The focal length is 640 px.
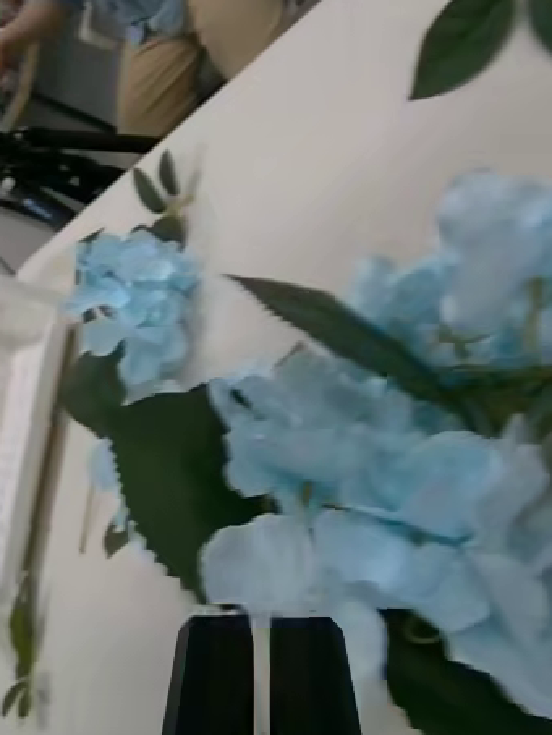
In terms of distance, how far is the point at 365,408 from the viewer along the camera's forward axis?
260 mm

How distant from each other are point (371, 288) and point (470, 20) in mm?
171

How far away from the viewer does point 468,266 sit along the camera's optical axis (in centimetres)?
23.5

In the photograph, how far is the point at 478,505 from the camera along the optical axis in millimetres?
201

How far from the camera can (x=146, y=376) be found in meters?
0.516

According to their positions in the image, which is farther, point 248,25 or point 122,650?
point 248,25

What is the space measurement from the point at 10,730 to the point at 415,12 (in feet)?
2.540

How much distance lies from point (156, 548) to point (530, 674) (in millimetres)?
123

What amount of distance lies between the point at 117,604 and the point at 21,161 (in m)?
0.911

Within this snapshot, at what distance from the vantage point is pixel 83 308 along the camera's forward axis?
0.531 meters

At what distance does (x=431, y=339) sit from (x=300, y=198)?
0.661 feet

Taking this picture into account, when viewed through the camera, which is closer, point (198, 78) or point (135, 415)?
point (135, 415)

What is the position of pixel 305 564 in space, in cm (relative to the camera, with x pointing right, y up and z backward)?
(0.9, -6.1, -20.4)

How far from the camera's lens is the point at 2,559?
0.700m

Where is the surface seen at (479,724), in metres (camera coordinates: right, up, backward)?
(0.068, -0.118, -0.222)

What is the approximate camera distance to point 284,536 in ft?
0.692

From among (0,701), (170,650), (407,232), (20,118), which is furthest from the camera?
(20,118)

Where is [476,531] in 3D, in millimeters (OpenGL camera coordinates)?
(61, -50, -200)

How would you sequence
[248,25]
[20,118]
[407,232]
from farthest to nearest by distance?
[20,118] > [248,25] > [407,232]

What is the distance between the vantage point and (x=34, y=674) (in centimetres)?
66.7

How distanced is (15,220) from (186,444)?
8.529ft

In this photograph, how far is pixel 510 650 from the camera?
0.194 metres

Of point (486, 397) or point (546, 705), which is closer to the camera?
point (546, 705)
